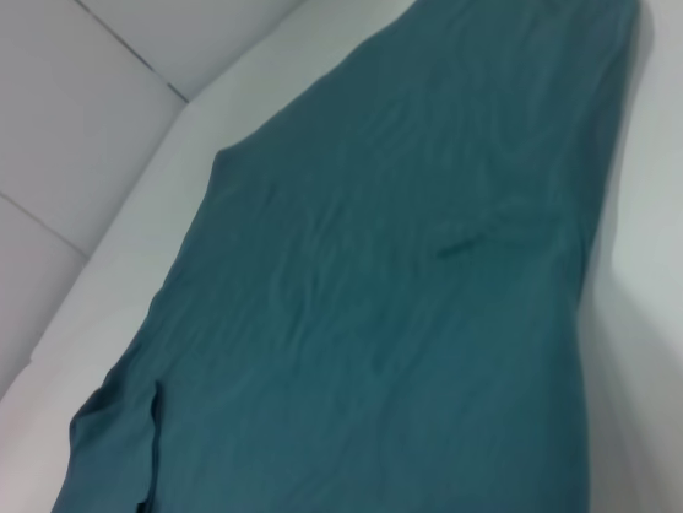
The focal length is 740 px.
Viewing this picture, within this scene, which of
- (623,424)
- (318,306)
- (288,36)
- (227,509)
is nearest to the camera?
(623,424)

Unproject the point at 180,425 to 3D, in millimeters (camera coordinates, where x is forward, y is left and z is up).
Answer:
(528, 112, -118)

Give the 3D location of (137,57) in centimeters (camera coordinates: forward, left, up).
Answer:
(134.9, 36.4, 35.7)

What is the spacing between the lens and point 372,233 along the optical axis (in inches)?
19.57

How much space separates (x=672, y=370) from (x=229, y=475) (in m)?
0.265

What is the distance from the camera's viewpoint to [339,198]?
1.909 feet

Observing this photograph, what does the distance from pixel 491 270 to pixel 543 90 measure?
141mm

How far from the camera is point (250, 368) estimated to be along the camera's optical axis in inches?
19.83

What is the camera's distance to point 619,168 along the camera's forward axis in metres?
0.352

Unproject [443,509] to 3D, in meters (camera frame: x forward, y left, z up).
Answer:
(0.293, -0.040, -0.099)

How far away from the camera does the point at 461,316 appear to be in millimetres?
363

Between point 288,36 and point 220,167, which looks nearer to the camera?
point 220,167

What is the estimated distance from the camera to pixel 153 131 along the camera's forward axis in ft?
4.392

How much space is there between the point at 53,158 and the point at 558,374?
1064 mm

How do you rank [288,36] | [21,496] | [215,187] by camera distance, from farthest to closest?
1. [288,36]
2. [215,187]
3. [21,496]

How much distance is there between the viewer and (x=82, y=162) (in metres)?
1.225

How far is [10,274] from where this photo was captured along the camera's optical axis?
3.578 feet

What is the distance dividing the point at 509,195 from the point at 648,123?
7.8 cm

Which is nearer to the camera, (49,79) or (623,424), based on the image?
(623,424)

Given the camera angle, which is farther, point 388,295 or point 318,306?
point 318,306

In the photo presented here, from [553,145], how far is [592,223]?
0.257ft

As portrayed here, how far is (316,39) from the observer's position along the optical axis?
3.204ft

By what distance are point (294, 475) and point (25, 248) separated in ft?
2.841
